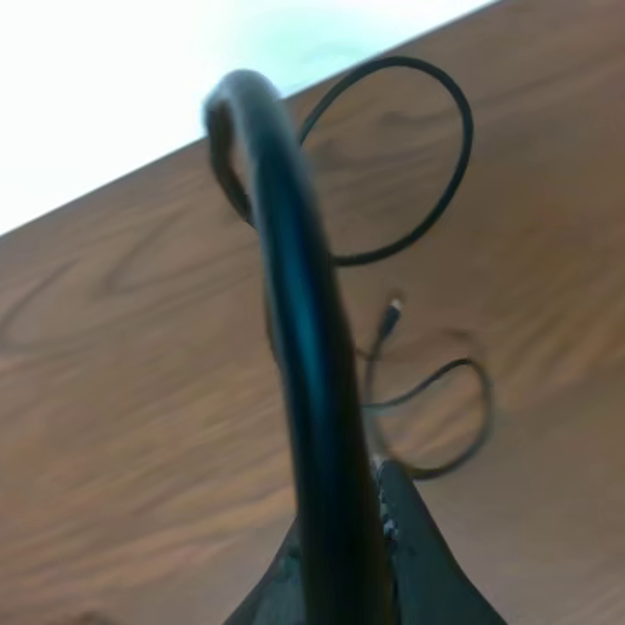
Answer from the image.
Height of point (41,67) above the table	15cm
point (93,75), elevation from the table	12cm
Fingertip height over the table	34cm
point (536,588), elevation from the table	0cm
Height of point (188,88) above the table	7cm
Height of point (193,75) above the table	8cm
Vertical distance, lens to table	44cm
